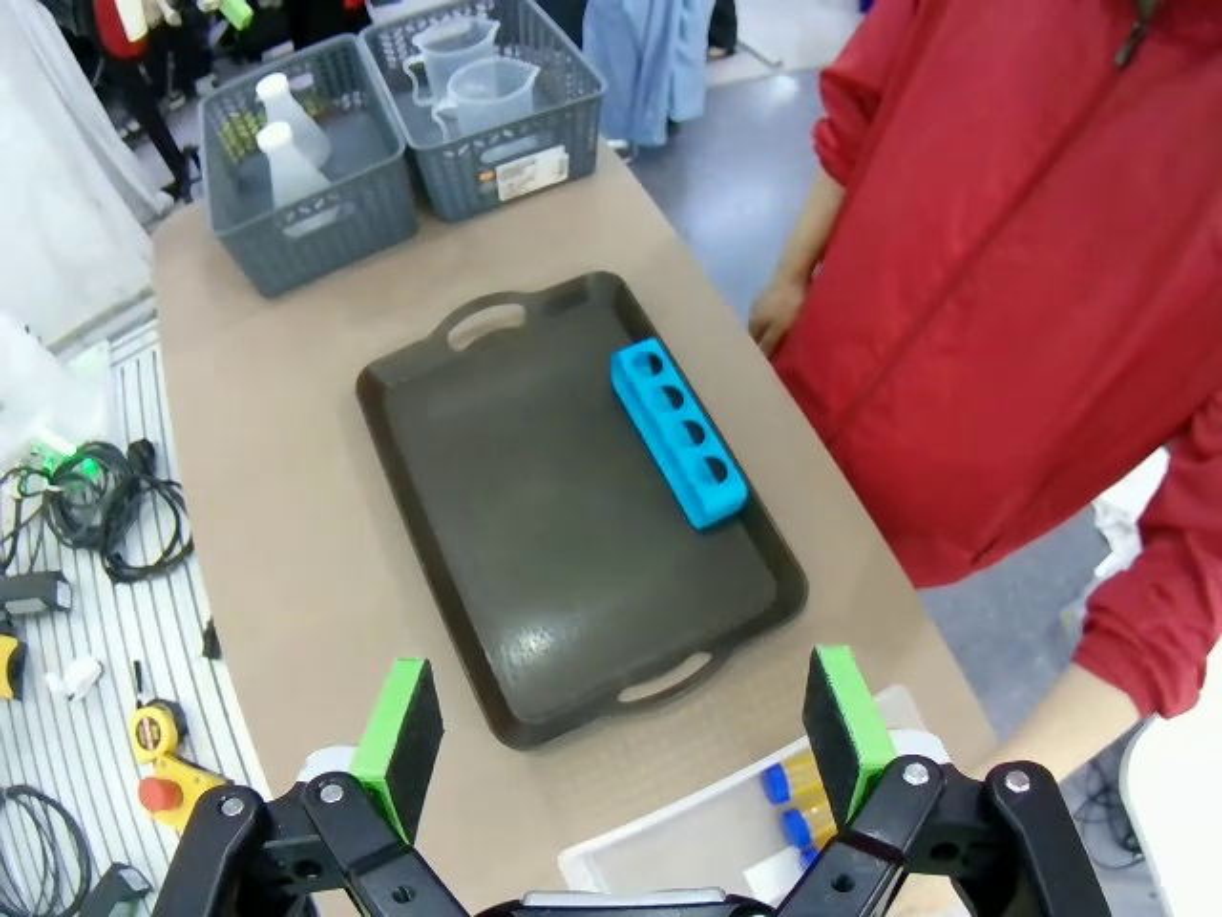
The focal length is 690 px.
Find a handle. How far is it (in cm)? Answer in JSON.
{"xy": [680, 679], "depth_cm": 55.1}
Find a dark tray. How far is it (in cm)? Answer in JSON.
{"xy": [579, 591], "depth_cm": 58.2}
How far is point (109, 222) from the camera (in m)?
1.54
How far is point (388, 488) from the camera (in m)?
0.62
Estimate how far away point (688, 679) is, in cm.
52.2
